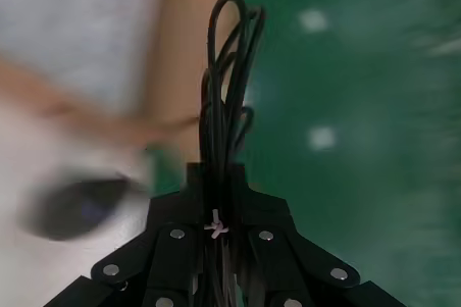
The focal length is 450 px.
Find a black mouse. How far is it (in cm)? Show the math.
Pixel: (71, 207)
Edge pixels: (21, 222), (124, 197)
Size in pixels = √((124 - 21)² + (222 - 197)²) = 106 px
Real size ≈ 9.6 cm
Distance from the camera = focal length × real size / size in pixels = 450 × 9.6 / 106 = 40.8 cm
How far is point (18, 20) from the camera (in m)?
0.388
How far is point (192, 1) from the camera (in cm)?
51.0
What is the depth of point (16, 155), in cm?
36.8
